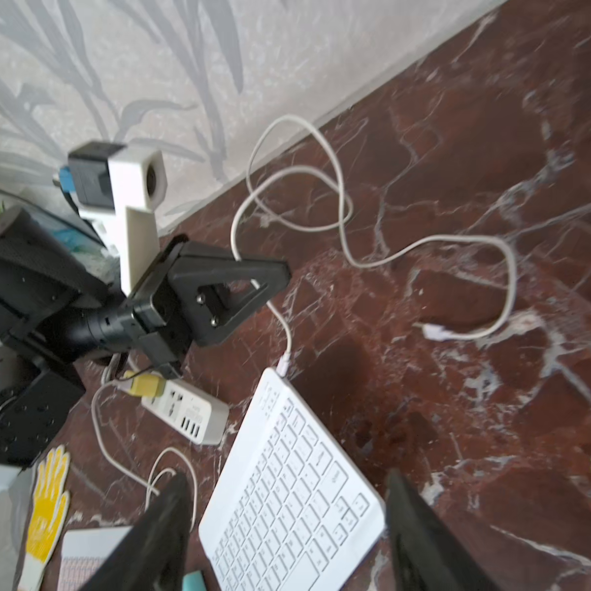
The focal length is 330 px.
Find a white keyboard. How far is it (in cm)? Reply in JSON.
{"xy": [291, 526], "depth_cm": 28.3}
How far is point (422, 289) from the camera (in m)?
0.329
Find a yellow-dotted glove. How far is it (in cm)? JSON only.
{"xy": [51, 501], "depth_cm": 63.3}
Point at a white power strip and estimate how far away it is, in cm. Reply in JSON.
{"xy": [189, 409], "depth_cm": 43.8}
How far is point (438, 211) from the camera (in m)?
0.342
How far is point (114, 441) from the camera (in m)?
0.577
